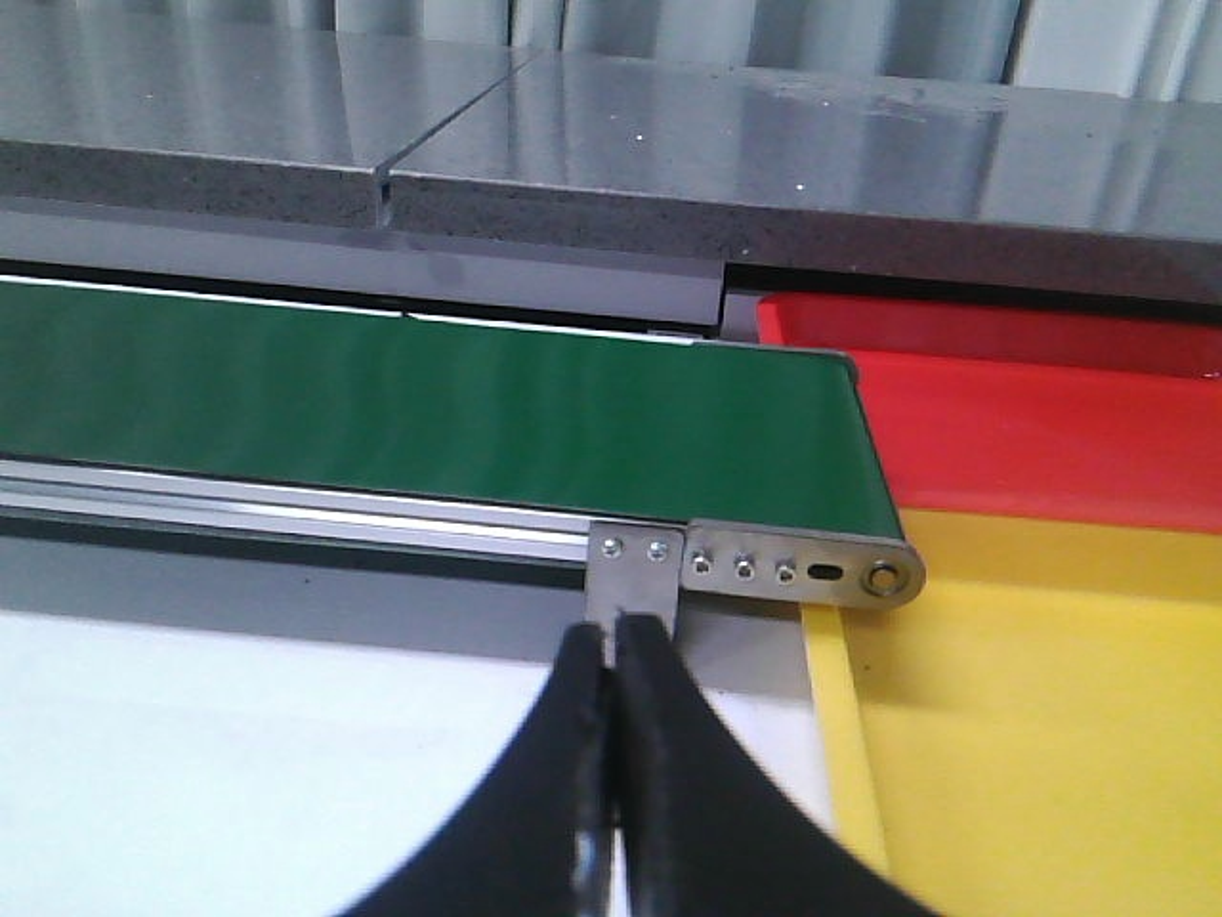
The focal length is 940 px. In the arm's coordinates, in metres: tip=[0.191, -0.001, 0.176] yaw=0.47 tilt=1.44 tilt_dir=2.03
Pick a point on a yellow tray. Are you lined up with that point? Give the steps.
Yellow tray: at (1024, 717)
Spot straight below the gripper: below the image
Offset right in the image ~ 0.153 m
Offset up in the image ~ 0.167 m
Image right, in the arm's axes = (cos(yaw), sin(yaw)) = (cos(0.47), sin(0.47)) = (0.892, 0.453)
Image up, in the arm's axes = (-sin(yaw), cos(yaw)) = (-0.453, 0.892)
Move = offset right * image right + offset up * image up = 0.153 * (0.892, 0.453) + 0.167 * (-0.453, 0.892) = (0.061, 0.218) m
New position = tip + move = (0.191, -0.001) + (0.061, 0.218) = (0.252, 0.217) m
Distance to move = sqrt(0.061**2 + 0.218**2) = 0.226 m
Lined up (within 0.02 m)? 0.226 >= 0.02, so no
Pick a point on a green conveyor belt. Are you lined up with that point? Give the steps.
Green conveyor belt: at (117, 377)
Spot straight below the gripper: below the image
Offset right in the image ~ -0.201 m
Offset up in the image ~ 0.267 m
Image right, in the arm's axes = (cos(yaw), sin(yaw)) = (cos(0.47), sin(0.47)) = (0.892, 0.453)
Image up, in the arm's axes = (-sin(yaw), cos(yaw)) = (-0.453, 0.892)
Move = offset right * image right + offset up * image up = -0.201 * (0.892, 0.453) + 0.267 * (-0.453, 0.892) = (-0.300, 0.147) m
New position = tip + move = (0.191, -0.001) + (-0.300, 0.147) = (-0.109, 0.146) m
Distance to move = sqrt((-0.300)**2 + 0.147**2) = 0.334 m
Lined up (within 0.02 m)? 0.334 >= 0.02, so no
